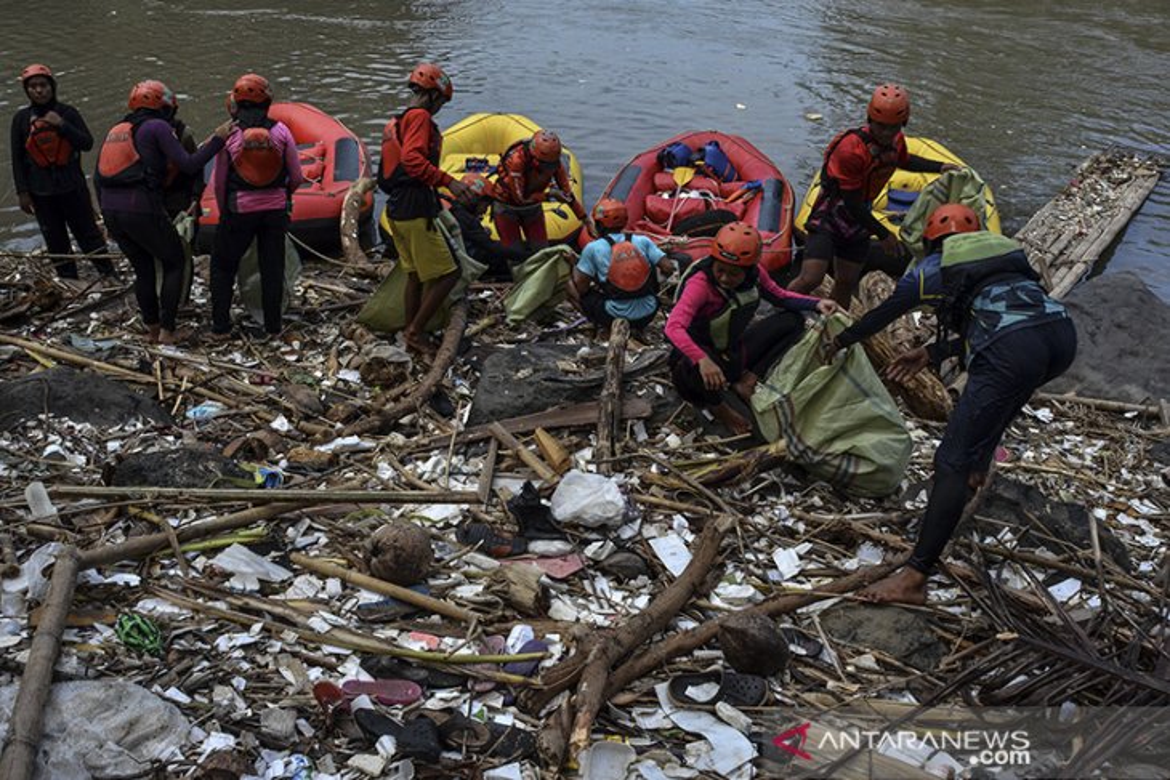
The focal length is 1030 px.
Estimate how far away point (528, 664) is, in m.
4.195
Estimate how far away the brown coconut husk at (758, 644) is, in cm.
412.5
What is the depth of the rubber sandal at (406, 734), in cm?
377.9
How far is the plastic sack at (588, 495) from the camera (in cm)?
505.1
